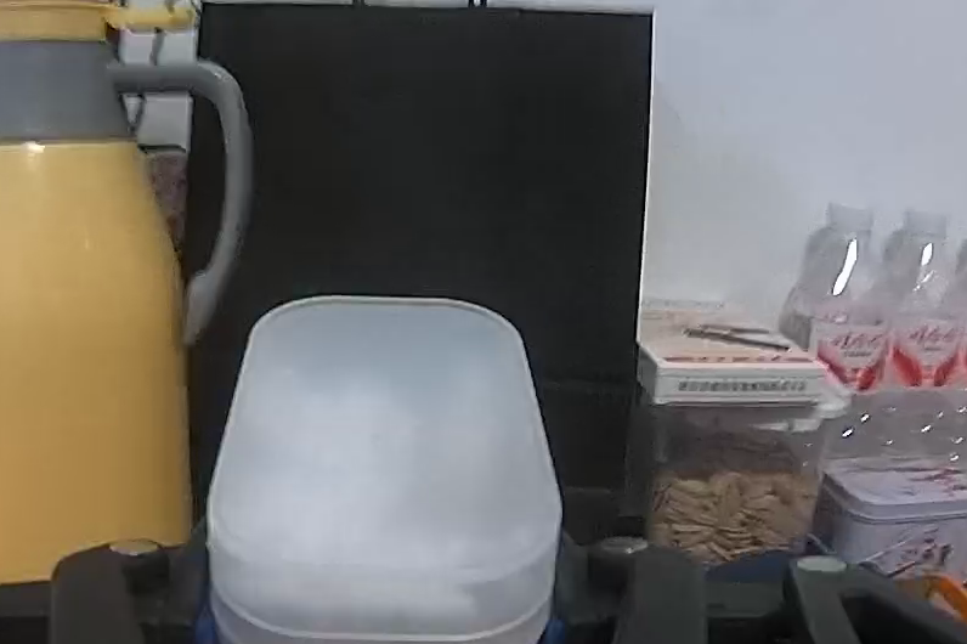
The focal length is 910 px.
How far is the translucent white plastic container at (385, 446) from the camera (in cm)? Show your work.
Actual size ~ 4.1 cm
Edges: (205, 522), (560, 532)
Apparent size = sqrt((560 - 205)**2 + (532 - 522)**2) = 355 px
Depth = focal length * actual size / apparent size = 910 * 4.1 / 355 = 10.5 cm
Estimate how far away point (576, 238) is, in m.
0.471
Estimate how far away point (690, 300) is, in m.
0.588
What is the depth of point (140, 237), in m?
0.386
